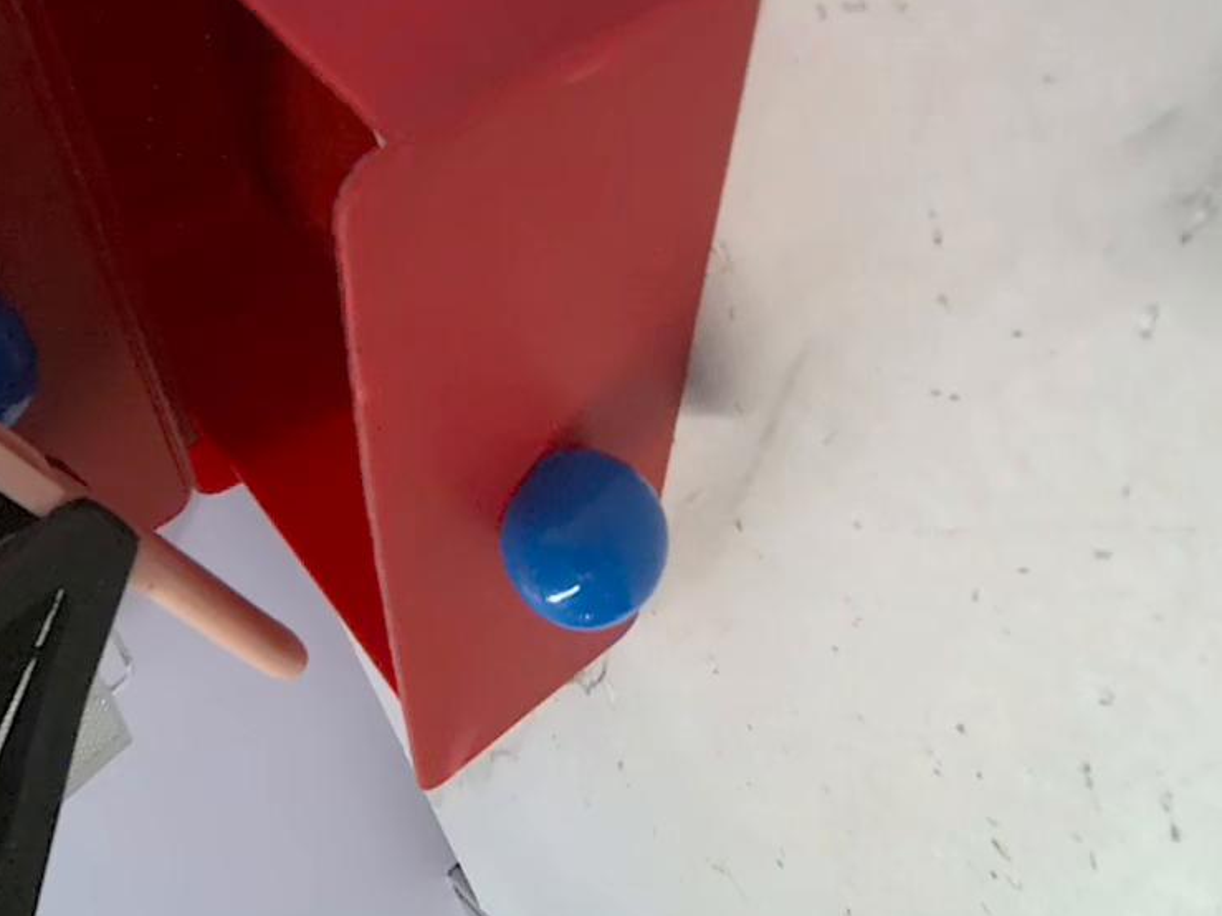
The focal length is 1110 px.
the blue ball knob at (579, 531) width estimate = 3 centimeters
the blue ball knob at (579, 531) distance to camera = 19 centimeters
